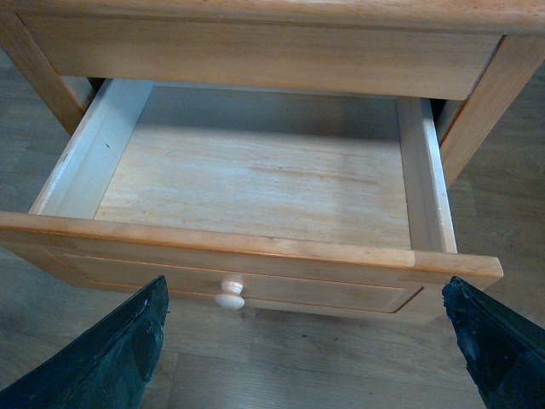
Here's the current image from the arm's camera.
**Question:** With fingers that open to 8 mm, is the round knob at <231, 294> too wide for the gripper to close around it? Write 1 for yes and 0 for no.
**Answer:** 1

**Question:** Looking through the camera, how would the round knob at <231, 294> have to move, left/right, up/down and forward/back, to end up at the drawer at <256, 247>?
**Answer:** 22 mm to the right, then 42 mm up, then 49 mm back

